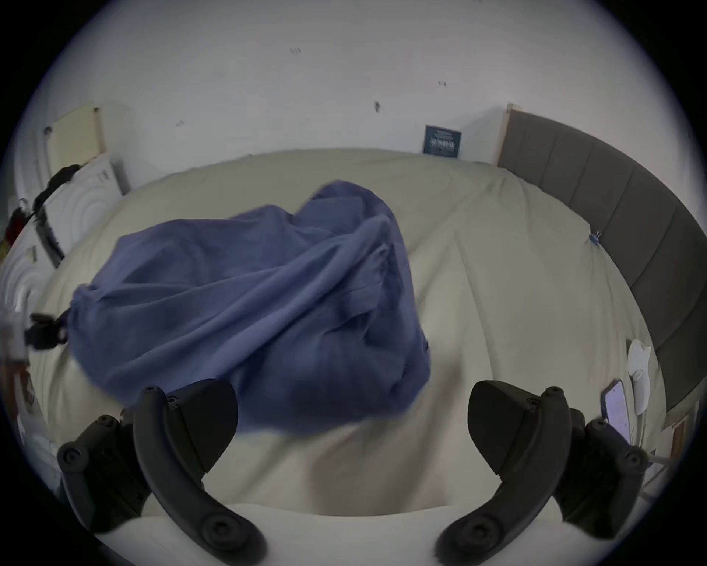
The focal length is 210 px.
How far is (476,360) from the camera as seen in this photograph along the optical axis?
150 mm

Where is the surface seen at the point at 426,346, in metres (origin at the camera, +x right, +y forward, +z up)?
(0.059, 0.158, -0.051)

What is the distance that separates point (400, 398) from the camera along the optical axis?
0.432ft

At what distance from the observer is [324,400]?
150mm

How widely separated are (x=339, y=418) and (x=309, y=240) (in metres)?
0.227

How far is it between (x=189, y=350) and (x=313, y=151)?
0.795m

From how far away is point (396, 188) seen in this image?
1.248 ft

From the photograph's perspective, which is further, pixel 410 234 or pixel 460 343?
pixel 410 234

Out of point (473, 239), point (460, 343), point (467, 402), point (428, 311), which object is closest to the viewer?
point (467, 402)

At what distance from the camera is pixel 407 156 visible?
66.1cm

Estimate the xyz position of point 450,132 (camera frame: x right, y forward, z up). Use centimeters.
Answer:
(44.4, 73.1, 69.3)

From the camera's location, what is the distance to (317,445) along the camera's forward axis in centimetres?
10.9

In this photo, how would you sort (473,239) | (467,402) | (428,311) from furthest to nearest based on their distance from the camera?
1. (473,239)
2. (428,311)
3. (467,402)

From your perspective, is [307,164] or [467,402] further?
[307,164]

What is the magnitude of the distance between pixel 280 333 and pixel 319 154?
0.671 metres

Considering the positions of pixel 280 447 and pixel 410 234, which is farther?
pixel 410 234

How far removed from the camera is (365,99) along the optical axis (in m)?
0.653

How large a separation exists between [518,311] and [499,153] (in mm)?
952

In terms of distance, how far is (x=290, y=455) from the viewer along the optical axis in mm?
103

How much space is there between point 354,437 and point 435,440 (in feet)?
0.186

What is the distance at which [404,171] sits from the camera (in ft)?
1.547

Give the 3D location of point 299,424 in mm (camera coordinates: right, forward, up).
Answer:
(-43, 139, -113)

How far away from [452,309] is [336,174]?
0.409 meters
